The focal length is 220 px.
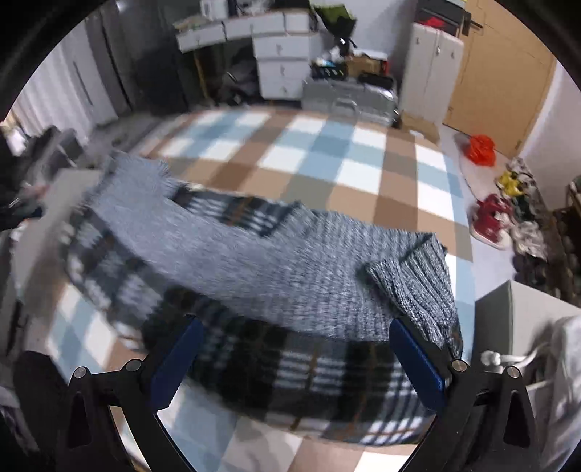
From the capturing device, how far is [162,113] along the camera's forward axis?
140.6 centimetres

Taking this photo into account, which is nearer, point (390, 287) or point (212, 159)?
point (390, 287)

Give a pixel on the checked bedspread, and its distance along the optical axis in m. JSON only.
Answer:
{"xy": [327, 160], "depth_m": 0.328}

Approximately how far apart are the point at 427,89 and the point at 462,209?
1.003 m

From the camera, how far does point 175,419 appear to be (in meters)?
0.166

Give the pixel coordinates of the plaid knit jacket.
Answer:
(254, 276)

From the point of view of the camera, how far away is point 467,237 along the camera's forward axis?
9.95 inches

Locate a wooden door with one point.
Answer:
[501, 84]

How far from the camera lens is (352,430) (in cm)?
13.5

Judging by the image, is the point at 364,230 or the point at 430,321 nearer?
the point at 430,321

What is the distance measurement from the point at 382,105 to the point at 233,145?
83.6cm

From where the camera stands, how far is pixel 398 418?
13.5 centimetres

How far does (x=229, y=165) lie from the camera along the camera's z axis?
1.068 feet

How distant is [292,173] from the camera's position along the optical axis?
31.3 cm

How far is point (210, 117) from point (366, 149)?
35.3 cm

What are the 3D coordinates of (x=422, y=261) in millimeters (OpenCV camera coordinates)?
(126, 9, 201)

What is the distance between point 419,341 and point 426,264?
0.481 ft

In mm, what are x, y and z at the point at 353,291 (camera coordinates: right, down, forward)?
(52, 35, 198)

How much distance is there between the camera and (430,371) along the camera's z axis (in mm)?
63

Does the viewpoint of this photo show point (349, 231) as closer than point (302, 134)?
Yes
